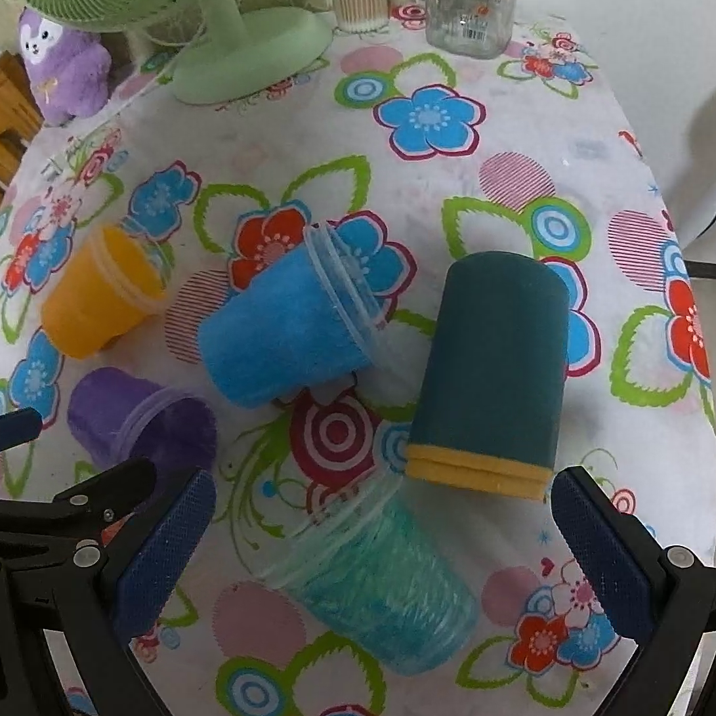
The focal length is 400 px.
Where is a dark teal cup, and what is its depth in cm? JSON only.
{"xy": [491, 372], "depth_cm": 16.2}
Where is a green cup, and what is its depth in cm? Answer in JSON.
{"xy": [379, 568], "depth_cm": 13.4}
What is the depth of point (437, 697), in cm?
16.5
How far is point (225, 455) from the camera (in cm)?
21.4
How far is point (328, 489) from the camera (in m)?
0.20
